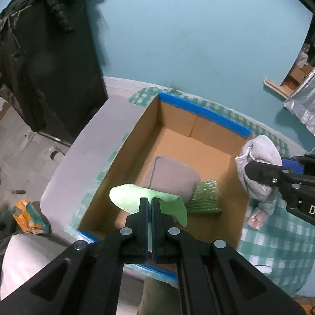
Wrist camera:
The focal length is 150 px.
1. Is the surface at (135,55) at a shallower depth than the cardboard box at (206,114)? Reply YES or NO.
NO
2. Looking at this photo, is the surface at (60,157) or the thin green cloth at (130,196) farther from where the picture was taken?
the surface at (60,157)
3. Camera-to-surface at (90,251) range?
roughly 59 mm
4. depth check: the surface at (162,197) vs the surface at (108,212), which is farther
the surface at (108,212)
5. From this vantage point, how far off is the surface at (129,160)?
roughly 297 mm
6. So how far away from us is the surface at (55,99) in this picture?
roughly 599 mm
